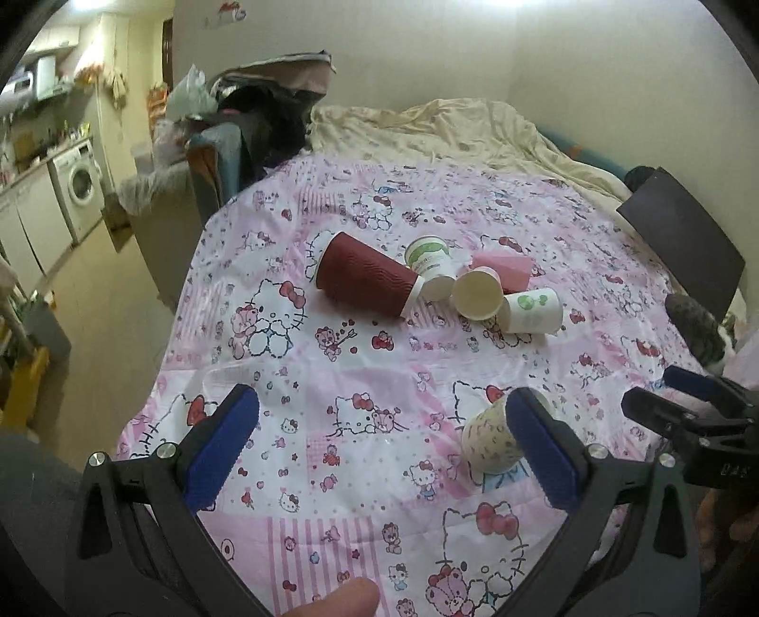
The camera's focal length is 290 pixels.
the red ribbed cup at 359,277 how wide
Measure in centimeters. ~7.6 cm
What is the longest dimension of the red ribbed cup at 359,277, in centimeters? ~12.6 cm
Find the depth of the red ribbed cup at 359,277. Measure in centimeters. ~35.7 cm
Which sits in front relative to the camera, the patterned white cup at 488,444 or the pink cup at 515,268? the patterned white cup
